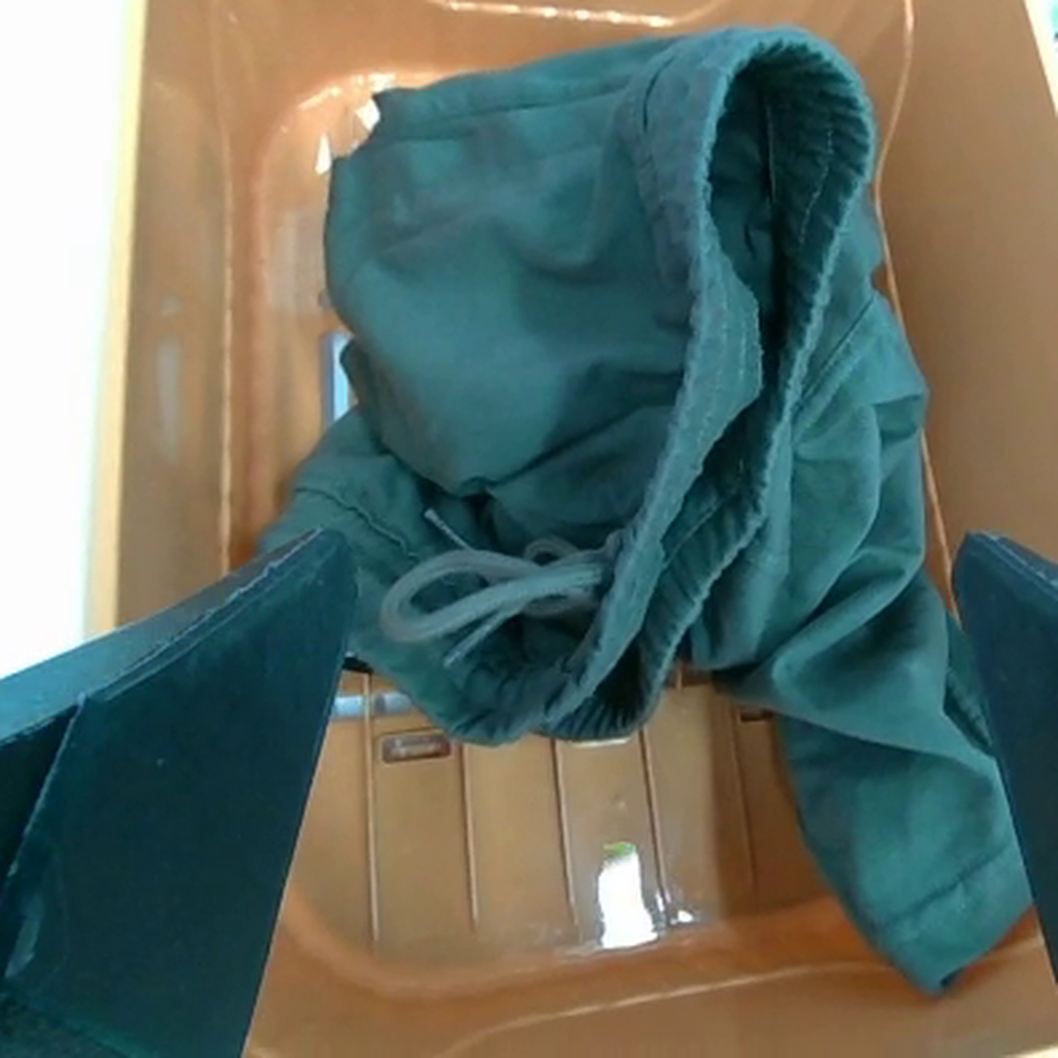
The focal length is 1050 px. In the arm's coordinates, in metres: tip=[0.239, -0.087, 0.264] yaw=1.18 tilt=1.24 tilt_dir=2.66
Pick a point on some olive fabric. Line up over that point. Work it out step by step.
Olive fabric: at (623, 458)
Going straight down, the gripper lands at: (523, 683)
Gap right in the picture ≈ 0.024 m
Gap up in the picture ≈ 0.064 m
Picture right, in the arm's axes = (cos(yaw), sin(yaw)) = (cos(1.18), sin(1.18)) = (0.381, 0.925)
Picture up, in the arm's axes = (-sin(yaw), cos(yaw)) = (-0.925, 0.381)
Move = gap right × picture right + gap up × picture up = 0.024 × (0.381, 0.925) + 0.064 × (-0.925, 0.381) = (-0.050, 0.047) m
New position = tip + move = (0.239, -0.087) + (-0.050, 0.047) = (0.189, -0.040) m
Distance to move = √((-0.050)² + 0.047²) = 0.069 m
Lined up before moving (within 0.02 m)? 0.069 ≥ 0.02, so no
